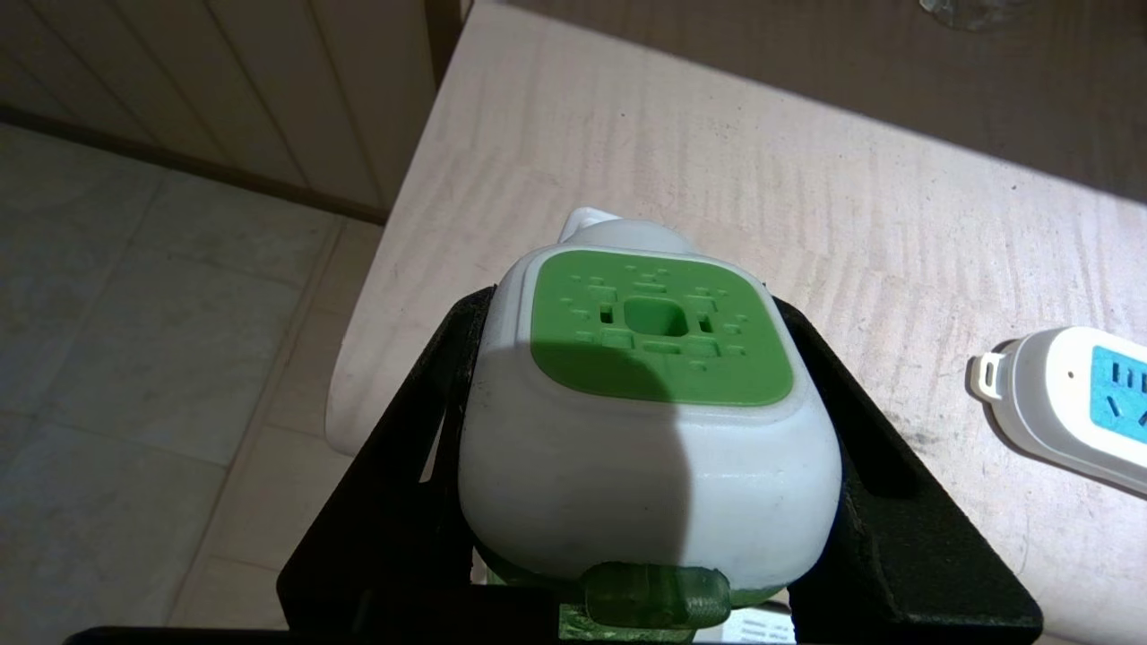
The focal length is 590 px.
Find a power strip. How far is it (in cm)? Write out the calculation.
Pixel: (1065, 403)
Endpoints: (1046, 461), (1095, 329)
Size in pixels = √((1095 − 1046)² + (461 − 329)²) = 141 px
Physical size ≈ 5.7 cm
Depth = focal length × physical size / size in pixels = 590 × 5.7 / 141 = 23.9 cm
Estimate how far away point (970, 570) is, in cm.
6.8
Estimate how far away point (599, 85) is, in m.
0.271
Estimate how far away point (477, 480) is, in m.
0.070
